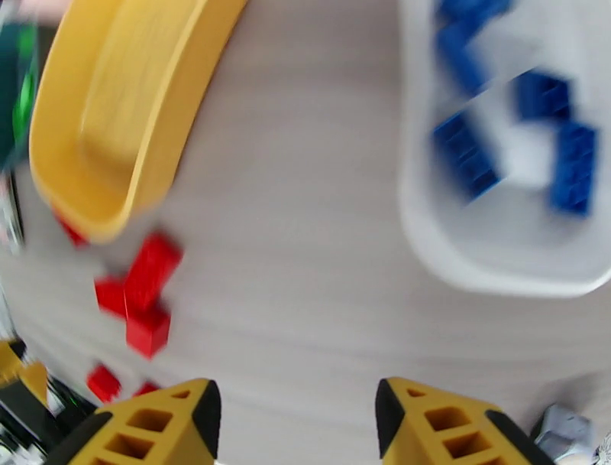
Prompt: The blue plastic brick at (470, 162): lateral and vertical shift needed to align the TCP? I need it in inches. Just the number. Use signs: + is left and up.
Response: (-3.7, 1.9)

Prompt: how far do the fingers have to go forward to get to the white tray at (503, 242)
I need it in inches. Just the number.
Response: 4.3

Prompt: Looking at this wrist-camera photo, should the end effector go up or down to be pointed right at the blue lego at (544, 94)?
Response: up

Prompt: Which side would I find the yellow tray at (130, 66) on relative to my fingers, left or right?
Response: left

Prompt: How far do the fingertips need to slide left or right to match up with the blue lego at (544, 94)? I need it in inches. Just the number. Use signs: + is left.
Response: -5.4

Prompt: What is the depth gap between the gripper fingertips and the blue lego at (544, 94), along the approach direction only? I need it in inches. Just the number.
Response: 3.6

